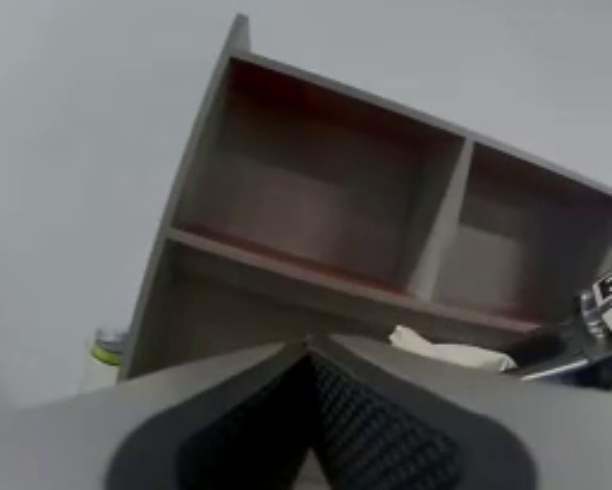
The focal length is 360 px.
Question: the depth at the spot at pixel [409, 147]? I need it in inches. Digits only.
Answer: 19.7

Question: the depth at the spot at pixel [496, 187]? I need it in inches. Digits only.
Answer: 21.8

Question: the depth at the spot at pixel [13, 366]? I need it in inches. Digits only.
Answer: 18.1

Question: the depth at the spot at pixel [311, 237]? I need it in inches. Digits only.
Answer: 20.0

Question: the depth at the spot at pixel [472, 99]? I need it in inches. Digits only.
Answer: 21.4

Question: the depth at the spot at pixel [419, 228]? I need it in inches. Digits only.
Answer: 19.0

